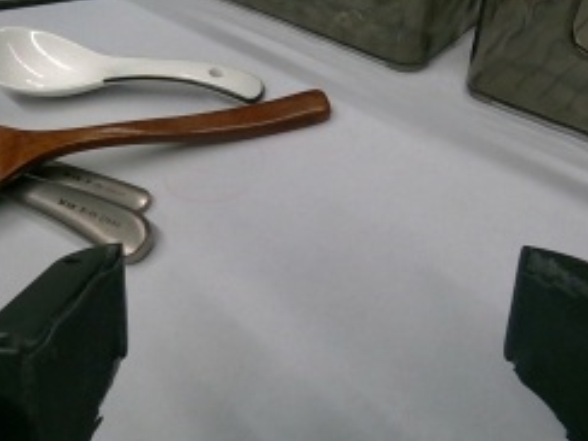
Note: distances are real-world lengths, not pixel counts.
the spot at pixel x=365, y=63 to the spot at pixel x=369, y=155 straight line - 6 cm
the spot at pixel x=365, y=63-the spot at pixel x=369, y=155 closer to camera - the spot at pixel x=369, y=155
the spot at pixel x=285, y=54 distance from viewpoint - 25 cm
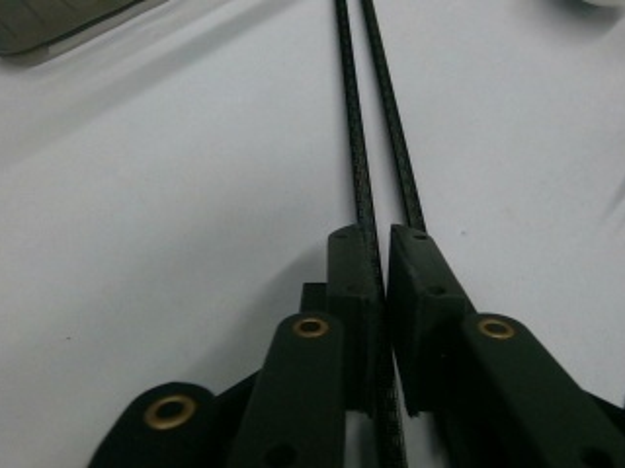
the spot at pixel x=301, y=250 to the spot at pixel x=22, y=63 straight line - 11 cm
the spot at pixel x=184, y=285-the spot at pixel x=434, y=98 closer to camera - the spot at pixel x=184, y=285
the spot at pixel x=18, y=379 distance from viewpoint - 10 cm
